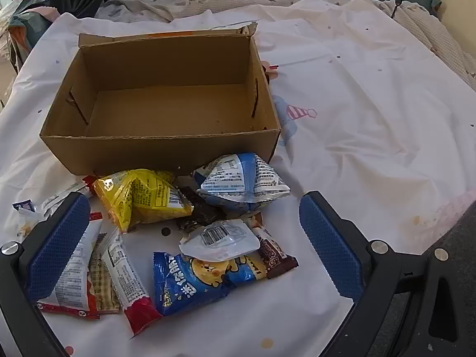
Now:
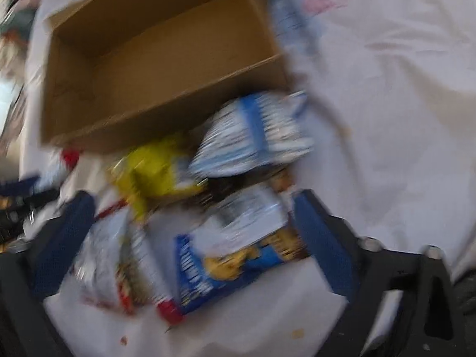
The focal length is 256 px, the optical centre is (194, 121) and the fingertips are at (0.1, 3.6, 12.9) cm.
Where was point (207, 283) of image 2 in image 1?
[191, 287]
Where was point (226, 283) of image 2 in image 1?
[208, 290]
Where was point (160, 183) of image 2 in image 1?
[154, 199]
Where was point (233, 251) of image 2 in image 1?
[220, 260]
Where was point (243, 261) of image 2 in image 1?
[225, 271]
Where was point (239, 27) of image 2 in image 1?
[233, 110]
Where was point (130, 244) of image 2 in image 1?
[104, 251]
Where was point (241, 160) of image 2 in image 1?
[234, 194]
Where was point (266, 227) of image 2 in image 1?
[247, 247]
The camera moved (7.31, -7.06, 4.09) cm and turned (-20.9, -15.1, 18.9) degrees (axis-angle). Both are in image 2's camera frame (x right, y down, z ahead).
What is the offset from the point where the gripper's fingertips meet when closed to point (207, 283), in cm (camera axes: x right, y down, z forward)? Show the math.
Match in image 1: (191, 287)
Lens distortion: noticeable, but triangulation still works here
Without the rotation = (191, 287) rotated by (20.9, 15.1, -18.9) degrees = (290, 164)
Parallax in y = 164 − 283 = -119 px
Pixels from centre = 164 − 121 = 43 px
Depth = (focal length × move down − pixels from centre × move ahead) ÷ parallax = (256 × (-7.06) − 43 × 4.09) ÷ (-119) = (-1807.36 − 175.87) ÷ (-119) = -1983.23 ÷ (-119) = 16.7 cm
Right of the camera ≈ 1.0 cm
Down from the camera ≈ 12.4 cm
From the fingertips = (right, down, depth) − fingertips = (1.0, 12.4, 16.7) − (0.1, 3.6, 12.9) = (0.9, 8.8, 3.8) cm
Would the fingertips close on that exact spot? no
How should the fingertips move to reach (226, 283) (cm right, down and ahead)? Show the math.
Match in image 1: (208, 290)
Lens distortion: noticeable, but triangulation still works here
Without the rotation = (208, 290) rotated by (20.9, 15.1, -18.9) degrees = (307, 163)
Parallax in y = 163 − 283 = -120 px
Pixels from centre = 163 − 121 = 42 px
Depth = (focal length × move down − pixels from centre × move ahead) ÷ parallax = (256 × (-7.06) − 42 × 4.09) ÷ (-120) = (-1807.36 − 171.78) ÷ (-120) = -1979.14 ÷ (-120) = 16.5 cm
Right of the camera ≈ 2.4 cm
Down from the camera ≈ 12.3 cm
From the fingertips = (right, down, depth) − fingertips = (2.4, 12.3, 16.5) − (0.1, 3.6, 12.9) = (2.3, 8.7, 3.6) cm
Would the fingertips close on that exact spot? no
